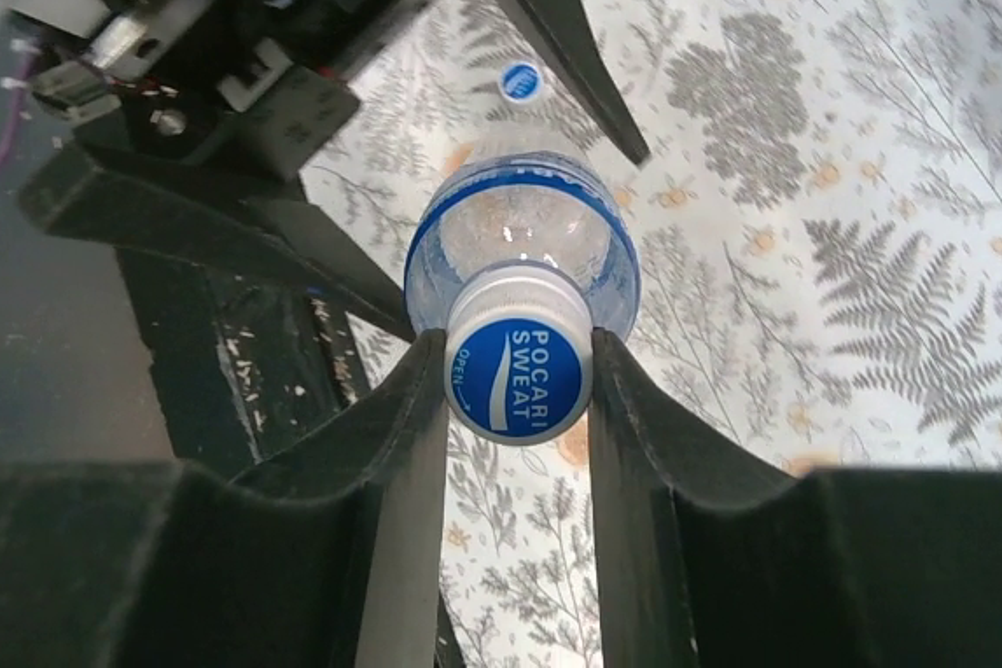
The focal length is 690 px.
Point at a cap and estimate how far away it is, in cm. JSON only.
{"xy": [520, 322], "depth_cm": 13.0}
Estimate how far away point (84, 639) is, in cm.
3.0
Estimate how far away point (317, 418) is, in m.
0.454
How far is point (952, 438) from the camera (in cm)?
40.3
